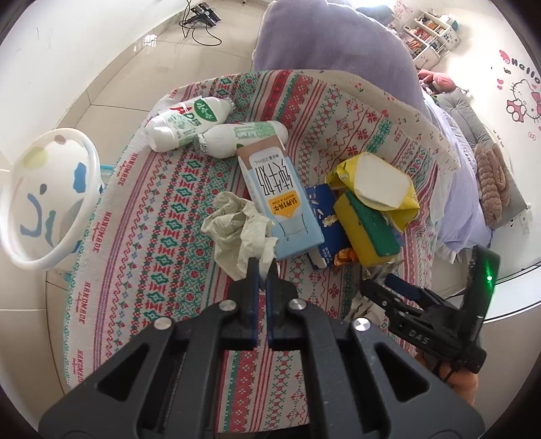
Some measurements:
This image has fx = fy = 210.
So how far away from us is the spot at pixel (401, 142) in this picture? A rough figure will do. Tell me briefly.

Its depth is about 23 centimeters.

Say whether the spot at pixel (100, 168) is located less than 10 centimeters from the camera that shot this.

no

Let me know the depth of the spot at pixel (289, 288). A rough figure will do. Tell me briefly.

It's 10 centimeters away.

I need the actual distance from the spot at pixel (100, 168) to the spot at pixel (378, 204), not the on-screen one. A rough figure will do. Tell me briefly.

Roughly 49 centimeters in a straight line.

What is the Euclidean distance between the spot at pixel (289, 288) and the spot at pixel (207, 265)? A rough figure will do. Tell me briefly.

Around 11 centimeters.

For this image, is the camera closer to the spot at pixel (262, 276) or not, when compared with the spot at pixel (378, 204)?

yes

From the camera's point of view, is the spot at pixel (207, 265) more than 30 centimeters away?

no

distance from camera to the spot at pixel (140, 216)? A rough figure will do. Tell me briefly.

About 17 centimeters.

